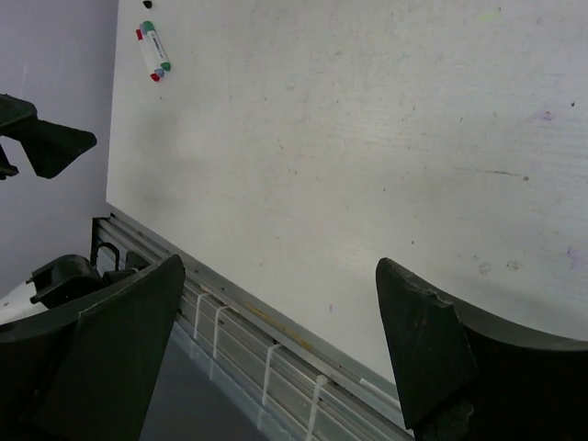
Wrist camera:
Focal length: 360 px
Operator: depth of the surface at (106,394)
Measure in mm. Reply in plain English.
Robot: Roughly 90 mm.
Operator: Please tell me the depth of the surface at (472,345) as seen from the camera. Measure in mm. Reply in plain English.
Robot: 72 mm.
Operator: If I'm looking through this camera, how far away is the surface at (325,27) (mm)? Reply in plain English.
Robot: Depth: 299 mm.
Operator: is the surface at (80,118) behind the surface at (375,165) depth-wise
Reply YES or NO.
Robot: YES
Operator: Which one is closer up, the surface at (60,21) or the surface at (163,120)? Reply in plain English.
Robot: The surface at (163,120), I think.
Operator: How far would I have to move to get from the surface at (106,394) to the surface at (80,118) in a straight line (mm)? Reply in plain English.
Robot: 805 mm or so.
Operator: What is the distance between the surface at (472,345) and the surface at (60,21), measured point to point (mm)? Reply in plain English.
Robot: My estimate is 881 mm.
